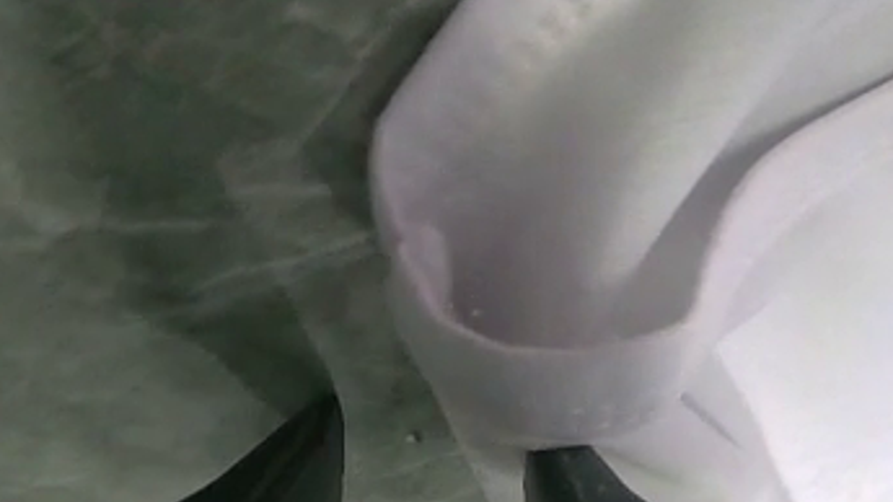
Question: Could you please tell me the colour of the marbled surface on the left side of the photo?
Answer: Dark green with paler veins

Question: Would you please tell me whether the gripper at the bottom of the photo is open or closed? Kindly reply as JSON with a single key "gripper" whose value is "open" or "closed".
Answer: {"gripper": "open"}

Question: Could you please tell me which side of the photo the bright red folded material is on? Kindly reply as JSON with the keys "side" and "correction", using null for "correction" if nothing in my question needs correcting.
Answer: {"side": "right", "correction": "The folded material is whitish, not bright red."}

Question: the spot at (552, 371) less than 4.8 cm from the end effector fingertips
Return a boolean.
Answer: true

